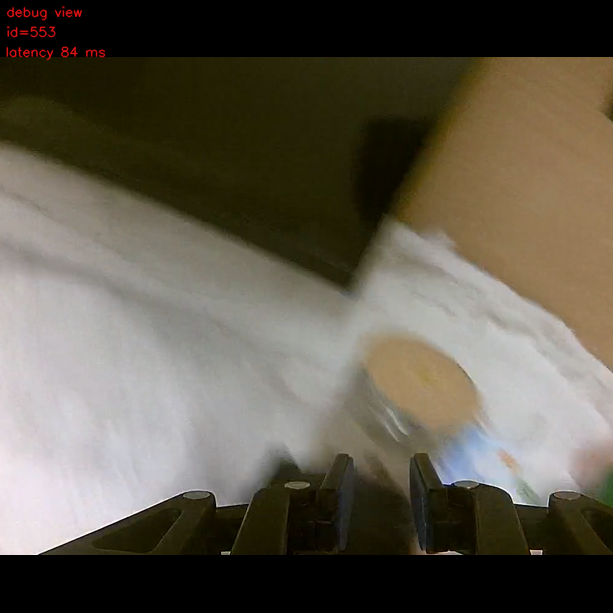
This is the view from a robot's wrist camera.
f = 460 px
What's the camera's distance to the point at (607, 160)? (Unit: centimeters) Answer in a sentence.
Measured from the camera, the point at (607, 160) is 33 centimetres away.
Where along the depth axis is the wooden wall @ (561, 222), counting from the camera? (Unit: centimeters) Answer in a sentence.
The wooden wall @ (561, 222) has a depth from the camera of 37 centimetres.
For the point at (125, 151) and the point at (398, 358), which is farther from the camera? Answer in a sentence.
Seen from the camera, of the point at (125, 151) and the point at (398, 358) the further one is the point at (125, 151).
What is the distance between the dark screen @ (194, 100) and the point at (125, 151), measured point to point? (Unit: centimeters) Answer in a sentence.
The dark screen @ (194, 100) and the point at (125, 151) are 6 centimetres apart.
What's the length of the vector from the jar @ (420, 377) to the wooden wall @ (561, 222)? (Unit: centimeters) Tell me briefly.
Straight-line distance, the jar @ (420, 377) to the wooden wall @ (561, 222): 25 centimetres.
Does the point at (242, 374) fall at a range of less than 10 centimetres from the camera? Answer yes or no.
No
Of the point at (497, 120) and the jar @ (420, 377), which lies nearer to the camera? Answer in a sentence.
In the comparison between the point at (497, 120) and the jar @ (420, 377), the closer to the camera is the jar @ (420, 377).
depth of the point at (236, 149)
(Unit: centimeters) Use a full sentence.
The distance from the camera to the point at (236, 149) comes out to 27 centimetres.
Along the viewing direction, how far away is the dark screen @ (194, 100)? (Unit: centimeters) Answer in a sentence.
In camera coordinates, the dark screen @ (194, 100) has a depth of 26 centimetres.
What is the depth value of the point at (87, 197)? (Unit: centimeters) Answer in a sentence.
Measured from the camera, the point at (87, 197) is 31 centimetres away.
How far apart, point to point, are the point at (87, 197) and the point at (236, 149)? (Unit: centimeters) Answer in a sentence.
From the point at (87, 197) to the point at (236, 149) it is 12 centimetres.
